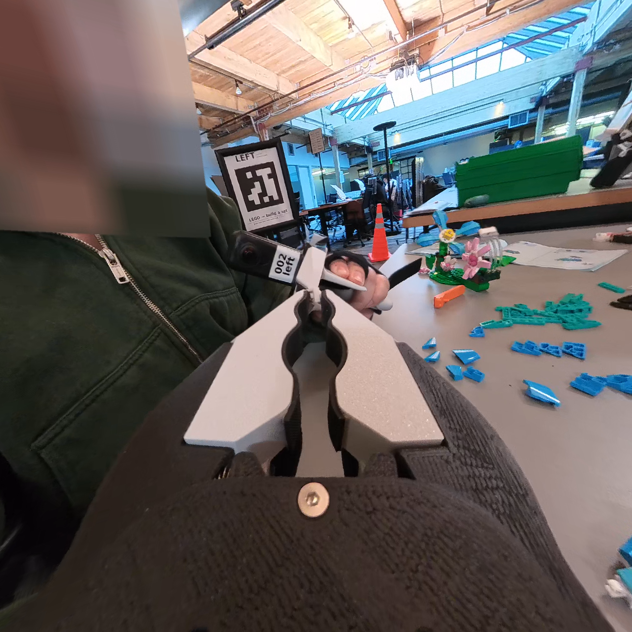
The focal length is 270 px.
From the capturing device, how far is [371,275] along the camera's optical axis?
260 millimetres

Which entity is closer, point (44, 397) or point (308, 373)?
point (44, 397)

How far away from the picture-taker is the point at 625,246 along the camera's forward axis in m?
0.48

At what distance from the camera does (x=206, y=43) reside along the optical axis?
3.31 metres

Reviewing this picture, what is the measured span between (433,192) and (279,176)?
3.19 meters

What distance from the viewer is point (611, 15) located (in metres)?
4.32

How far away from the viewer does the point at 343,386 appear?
3.10 inches

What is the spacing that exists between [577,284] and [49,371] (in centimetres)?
60.0

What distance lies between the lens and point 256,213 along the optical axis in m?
1.02

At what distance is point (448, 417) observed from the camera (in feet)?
0.23

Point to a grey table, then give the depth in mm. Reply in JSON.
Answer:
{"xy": [550, 451], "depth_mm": 173}

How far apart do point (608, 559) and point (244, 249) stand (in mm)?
331

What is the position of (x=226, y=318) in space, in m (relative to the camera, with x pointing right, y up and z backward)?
(-0.110, -0.003, -0.326)

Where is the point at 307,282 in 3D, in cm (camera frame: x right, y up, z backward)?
(-0.6, 2.2, -17.7)

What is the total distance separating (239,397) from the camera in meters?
0.07

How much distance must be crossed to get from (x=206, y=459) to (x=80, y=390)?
7.85 inches

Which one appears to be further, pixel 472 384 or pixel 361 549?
pixel 472 384

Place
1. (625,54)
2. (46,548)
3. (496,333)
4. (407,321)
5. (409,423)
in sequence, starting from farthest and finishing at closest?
(625,54) > (407,321) > (496,333) > (46,548) > (409,423)

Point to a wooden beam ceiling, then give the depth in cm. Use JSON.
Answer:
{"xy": [307, 41], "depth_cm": 411.3}
